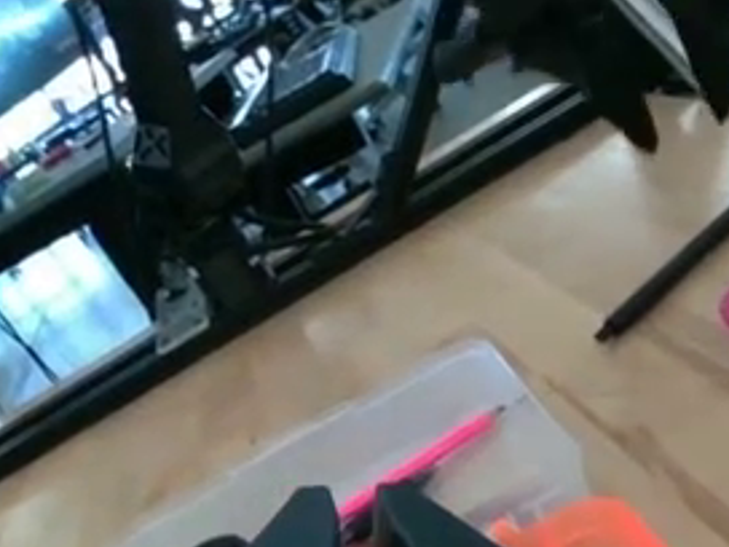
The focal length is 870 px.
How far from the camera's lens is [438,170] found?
75.1 centimetres

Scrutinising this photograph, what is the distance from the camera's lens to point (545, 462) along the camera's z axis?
1.148ft

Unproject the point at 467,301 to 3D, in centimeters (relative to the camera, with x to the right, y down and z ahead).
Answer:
(6.2, 1.9, 55.2)

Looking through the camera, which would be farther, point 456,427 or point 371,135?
point 371,135

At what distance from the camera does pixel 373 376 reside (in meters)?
0.524

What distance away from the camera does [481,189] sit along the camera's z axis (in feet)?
2.365

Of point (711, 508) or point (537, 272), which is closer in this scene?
point (711, 508)

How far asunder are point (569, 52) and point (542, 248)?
16.0cm

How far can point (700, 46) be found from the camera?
404 millimetres

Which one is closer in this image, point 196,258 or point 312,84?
point 196,258

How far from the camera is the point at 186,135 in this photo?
0.644 metres

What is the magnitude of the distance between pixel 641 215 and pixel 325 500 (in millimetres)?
474

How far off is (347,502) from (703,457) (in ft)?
0.503

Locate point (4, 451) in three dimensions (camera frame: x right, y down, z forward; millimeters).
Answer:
(-307, 151, 697)

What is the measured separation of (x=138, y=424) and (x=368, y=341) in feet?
0.678

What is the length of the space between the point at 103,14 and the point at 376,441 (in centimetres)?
36.5

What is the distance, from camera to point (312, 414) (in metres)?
0.520

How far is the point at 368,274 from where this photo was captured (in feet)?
2.242

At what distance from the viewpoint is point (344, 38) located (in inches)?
49.05

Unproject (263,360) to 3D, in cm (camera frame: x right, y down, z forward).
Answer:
(-7.5, 6.5, 63.3)

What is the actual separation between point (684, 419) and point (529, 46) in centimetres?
18.9

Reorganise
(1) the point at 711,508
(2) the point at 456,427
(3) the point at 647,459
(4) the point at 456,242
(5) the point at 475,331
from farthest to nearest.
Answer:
(4) the point at 456,242, (5) the point at 475,331, (2) the point at 456,427, (3) the point at 647,459, (1) the point at 711,508

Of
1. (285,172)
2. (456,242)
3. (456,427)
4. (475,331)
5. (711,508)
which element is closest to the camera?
(711,508)
